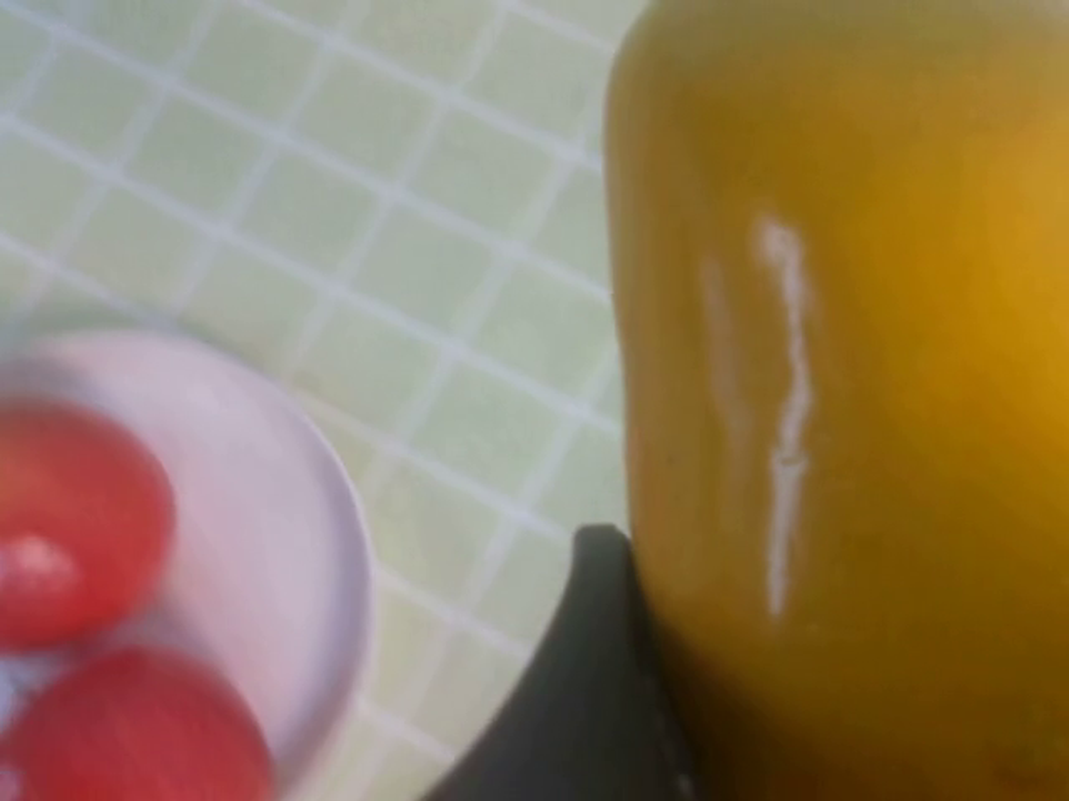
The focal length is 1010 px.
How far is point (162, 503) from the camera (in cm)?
33.1
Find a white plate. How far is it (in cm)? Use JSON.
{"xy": [264, 593], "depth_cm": 35.6}
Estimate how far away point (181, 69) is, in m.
0.41
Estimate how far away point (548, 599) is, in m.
0.35
